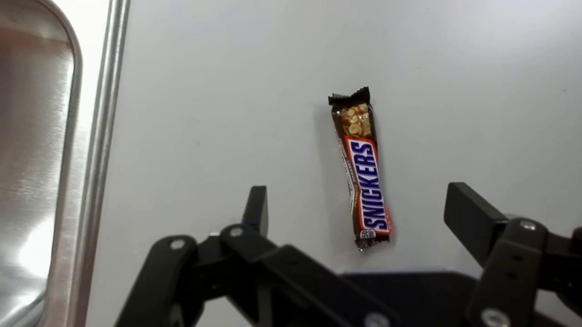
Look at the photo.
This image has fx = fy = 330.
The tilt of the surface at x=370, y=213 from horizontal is 5°.
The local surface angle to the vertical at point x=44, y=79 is 78°.
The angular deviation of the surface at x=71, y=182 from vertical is 75°.
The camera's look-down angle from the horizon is 80°.
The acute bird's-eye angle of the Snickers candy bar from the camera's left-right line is 78°.
